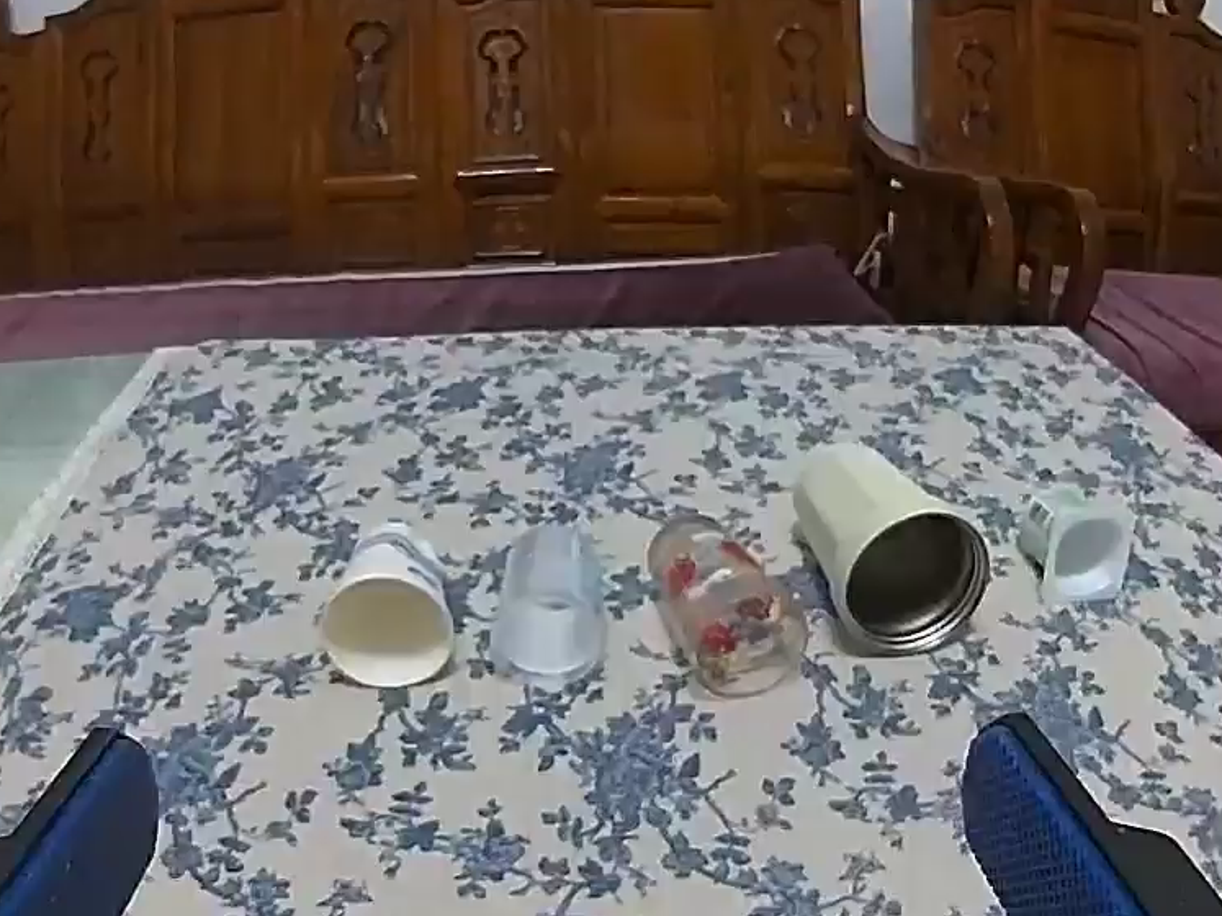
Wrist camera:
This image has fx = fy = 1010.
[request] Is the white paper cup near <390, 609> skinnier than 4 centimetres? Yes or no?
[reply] no
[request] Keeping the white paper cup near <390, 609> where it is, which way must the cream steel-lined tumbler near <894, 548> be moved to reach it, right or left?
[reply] left
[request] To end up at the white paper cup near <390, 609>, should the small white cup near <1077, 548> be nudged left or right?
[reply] left
